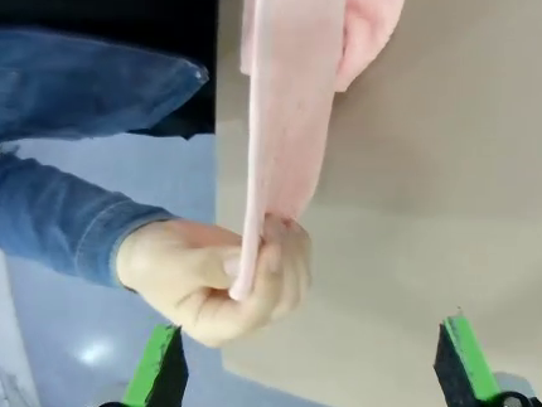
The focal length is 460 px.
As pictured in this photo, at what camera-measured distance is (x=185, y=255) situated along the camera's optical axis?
280 mm

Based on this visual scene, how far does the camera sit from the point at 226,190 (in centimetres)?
75.6

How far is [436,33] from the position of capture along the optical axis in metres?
0.537

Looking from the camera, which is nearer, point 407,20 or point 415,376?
point 407,20

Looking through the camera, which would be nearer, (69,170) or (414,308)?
(414,308)

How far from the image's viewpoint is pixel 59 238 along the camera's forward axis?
1.209 ft

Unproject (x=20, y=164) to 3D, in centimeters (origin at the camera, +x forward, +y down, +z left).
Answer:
(45.8, -4.3, 28.0)

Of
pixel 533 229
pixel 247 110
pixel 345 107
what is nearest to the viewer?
pixel 533 229

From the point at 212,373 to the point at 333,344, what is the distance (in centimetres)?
161.6

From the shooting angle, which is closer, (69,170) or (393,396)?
(393,396)

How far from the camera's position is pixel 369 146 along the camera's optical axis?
2.015 feet

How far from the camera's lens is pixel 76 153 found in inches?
94.22

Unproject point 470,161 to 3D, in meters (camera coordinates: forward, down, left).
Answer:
(0.547, -0.054, -0.256)

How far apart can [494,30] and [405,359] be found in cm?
48.6

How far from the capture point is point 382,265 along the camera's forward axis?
2.087 feet

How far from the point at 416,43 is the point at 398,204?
0.723 feet

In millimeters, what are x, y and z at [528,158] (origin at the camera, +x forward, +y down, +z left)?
(506, -58, -320)

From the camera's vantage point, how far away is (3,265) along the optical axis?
3.167 m

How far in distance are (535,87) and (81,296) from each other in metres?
2.708

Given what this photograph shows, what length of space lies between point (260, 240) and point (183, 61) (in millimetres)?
448

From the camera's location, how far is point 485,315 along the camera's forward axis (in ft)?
1.868

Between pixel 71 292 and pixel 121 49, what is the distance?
2513 mm

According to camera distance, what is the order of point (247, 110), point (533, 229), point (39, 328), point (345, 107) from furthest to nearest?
1. point (39, 328)
2. point (247, 110)
3. point (345, 107)
4. point (533, 229)
